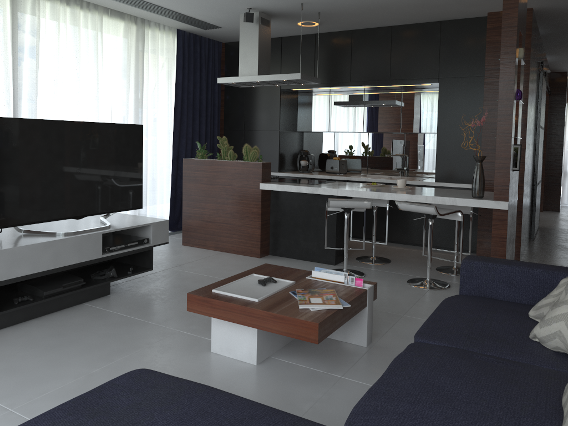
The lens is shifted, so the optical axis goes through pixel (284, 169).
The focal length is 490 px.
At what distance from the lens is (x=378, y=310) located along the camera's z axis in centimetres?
347

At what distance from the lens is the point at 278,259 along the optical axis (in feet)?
16.1

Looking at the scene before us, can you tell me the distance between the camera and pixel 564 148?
1009 centimetres

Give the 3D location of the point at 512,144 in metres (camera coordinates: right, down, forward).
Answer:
(1.75, -0.19, 3.77)

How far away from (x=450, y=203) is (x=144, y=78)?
3.80m

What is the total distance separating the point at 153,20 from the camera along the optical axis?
5708 mm

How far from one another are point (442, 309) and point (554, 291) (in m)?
0.54

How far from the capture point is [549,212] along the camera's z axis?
8.86 meters

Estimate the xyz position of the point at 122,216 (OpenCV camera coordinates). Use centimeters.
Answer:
(-139, 40, 423)

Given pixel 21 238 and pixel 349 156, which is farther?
pixel 349 156

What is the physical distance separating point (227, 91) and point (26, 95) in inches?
113

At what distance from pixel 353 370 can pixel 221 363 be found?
2.26ft

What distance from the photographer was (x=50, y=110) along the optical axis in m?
4.79

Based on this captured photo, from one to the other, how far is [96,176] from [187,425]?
2.59m

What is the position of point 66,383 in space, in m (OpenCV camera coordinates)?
(-1.04, 1.02, 2.35)

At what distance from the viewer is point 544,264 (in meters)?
2.80

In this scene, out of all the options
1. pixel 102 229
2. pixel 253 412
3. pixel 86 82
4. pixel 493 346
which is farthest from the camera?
pixel 86 82

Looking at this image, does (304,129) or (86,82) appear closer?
(86,82)

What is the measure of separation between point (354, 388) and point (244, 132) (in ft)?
15.8

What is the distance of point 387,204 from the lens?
4662 mm

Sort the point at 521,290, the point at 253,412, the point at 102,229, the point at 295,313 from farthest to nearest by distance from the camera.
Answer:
the point at 102,229
the point at 521,290
the point at 295,313
the point at 253,412

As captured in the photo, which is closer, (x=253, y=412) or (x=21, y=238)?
(x=253, y=412)

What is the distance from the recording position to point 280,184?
473cm
